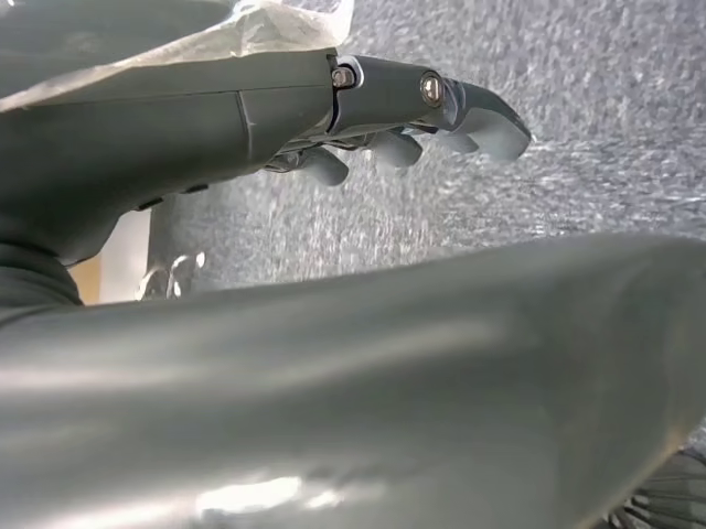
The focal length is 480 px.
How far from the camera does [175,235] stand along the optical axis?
1.508 meters

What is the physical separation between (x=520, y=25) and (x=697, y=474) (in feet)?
2.100

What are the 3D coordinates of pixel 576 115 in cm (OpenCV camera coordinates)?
(30.5, -20.4, 62.5)

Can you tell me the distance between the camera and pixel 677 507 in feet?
1.590

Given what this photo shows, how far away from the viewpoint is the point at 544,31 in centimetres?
66.8

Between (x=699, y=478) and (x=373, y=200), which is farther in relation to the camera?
(x=373, y=200)

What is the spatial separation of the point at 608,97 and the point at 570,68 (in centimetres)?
7.6

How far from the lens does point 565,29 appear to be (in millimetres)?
644

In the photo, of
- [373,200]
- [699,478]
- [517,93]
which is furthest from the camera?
[373,200]

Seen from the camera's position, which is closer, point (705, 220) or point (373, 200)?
point (705, 220)

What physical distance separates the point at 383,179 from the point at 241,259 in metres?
0.529

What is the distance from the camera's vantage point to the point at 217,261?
53.23 inches

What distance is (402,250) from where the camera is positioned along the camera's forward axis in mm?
866

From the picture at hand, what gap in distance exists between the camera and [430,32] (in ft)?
2.751

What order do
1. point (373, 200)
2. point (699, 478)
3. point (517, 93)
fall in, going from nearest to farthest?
point (699, 478), point (517, 93), point (373, 200)

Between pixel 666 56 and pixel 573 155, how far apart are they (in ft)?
0.506

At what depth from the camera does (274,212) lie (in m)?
1.172

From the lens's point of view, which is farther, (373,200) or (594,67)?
(373,200)

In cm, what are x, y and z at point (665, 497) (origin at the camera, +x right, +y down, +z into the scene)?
(34.0, 25.4, 49.1)

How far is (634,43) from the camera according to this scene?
57.0 cm

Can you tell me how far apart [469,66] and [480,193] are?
218 millimetres

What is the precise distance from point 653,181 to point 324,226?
2.117ft

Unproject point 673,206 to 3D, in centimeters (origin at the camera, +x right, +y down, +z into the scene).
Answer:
(37.6, -6.8, 52.8)
